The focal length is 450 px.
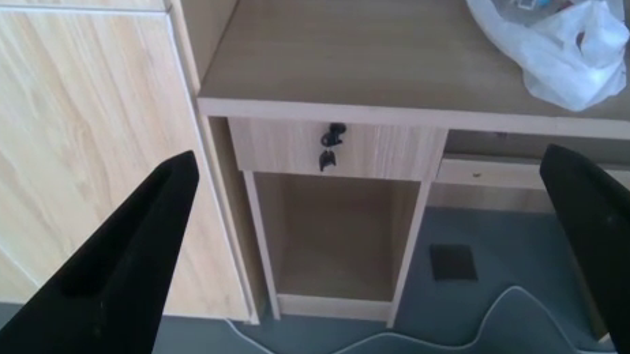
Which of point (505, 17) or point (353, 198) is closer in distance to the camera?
point (505, 17)

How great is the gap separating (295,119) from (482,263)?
810 mm

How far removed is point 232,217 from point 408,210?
1.006 feet

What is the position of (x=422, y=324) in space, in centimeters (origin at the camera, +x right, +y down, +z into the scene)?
(25.4, 35.4, 106.0)

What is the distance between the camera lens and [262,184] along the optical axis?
29.97 inches

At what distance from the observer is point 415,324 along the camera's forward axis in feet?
3.48

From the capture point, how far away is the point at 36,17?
0.49m

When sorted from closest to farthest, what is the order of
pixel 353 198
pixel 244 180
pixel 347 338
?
pixel 244 180 → pixel 347 338 → pixel 353 198

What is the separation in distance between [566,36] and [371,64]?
0.23m

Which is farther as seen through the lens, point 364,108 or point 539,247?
point 539,247

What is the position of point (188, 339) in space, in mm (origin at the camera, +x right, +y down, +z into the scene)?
(-292, 378, 1037)

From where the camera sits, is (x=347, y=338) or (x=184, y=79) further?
(x=347, y=338)

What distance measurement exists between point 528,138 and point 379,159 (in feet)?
0.71

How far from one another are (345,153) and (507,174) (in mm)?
234

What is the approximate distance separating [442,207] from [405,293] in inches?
11.51

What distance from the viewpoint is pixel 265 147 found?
0.63m

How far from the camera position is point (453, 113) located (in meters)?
0.55

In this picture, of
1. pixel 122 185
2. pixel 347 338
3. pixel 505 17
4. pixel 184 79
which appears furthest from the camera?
pixel 347 338

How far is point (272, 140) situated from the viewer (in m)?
0.62

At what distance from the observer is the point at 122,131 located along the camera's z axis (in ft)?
1.99

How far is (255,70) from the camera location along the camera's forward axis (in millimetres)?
599

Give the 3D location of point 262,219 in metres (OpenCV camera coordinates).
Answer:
(-0.092, 0.076, 0.781)

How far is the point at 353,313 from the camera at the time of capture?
3.401ft
